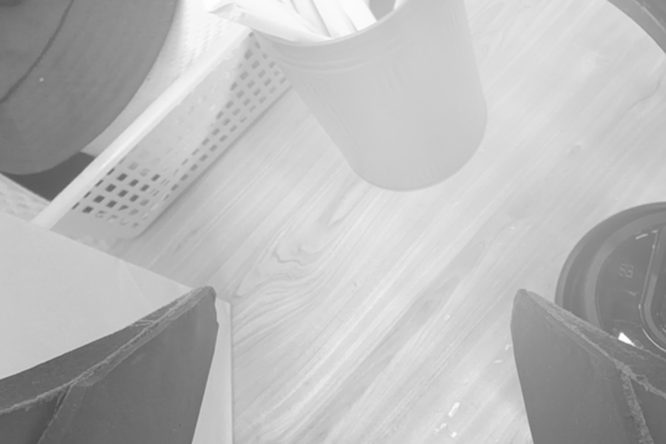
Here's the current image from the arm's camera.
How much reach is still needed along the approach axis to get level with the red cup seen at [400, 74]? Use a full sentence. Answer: Measured along the approach axis, the fingertips are short of the red cup seen at [400, 74] by 14.2 cm.
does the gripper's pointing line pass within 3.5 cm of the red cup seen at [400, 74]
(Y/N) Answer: Y
